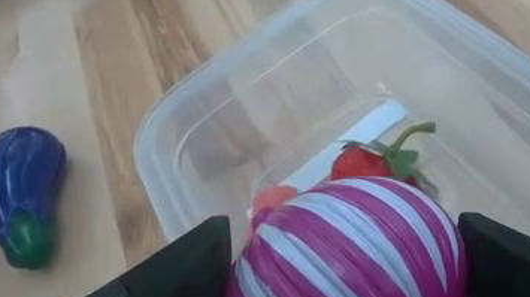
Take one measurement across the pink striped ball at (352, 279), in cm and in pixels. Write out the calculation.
Actual span ≈ 4.4 cm
Edge pixels: (229, 279), (466, 279)
Span in the image = 466 - 229 = 237 px
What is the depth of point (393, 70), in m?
0.23
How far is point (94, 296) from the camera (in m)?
0.07
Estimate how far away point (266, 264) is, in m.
0.09
